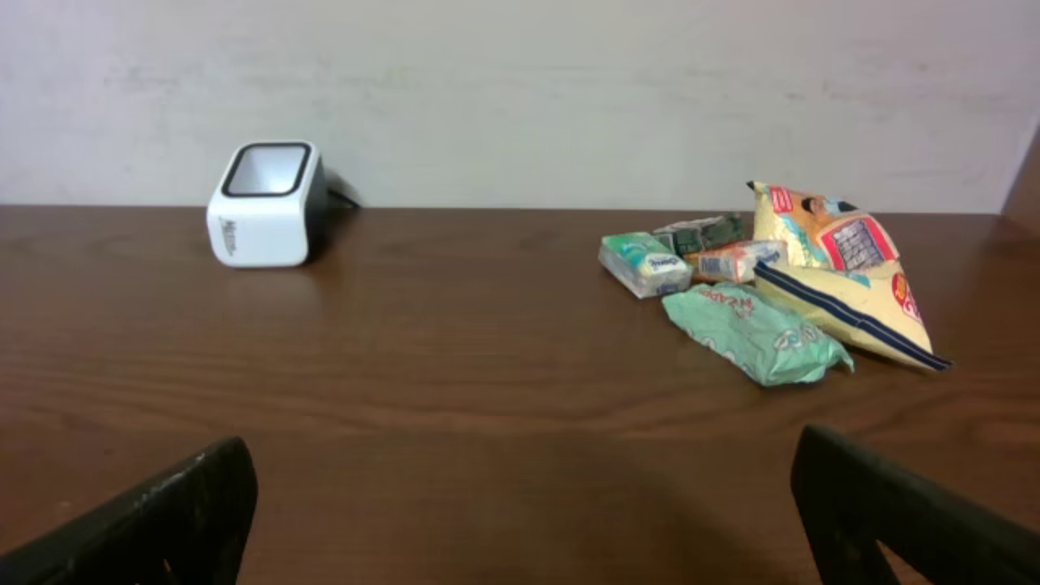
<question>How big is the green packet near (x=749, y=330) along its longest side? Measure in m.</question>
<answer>0.104</answer>
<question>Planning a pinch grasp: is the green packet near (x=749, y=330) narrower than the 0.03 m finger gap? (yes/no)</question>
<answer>no</answer>
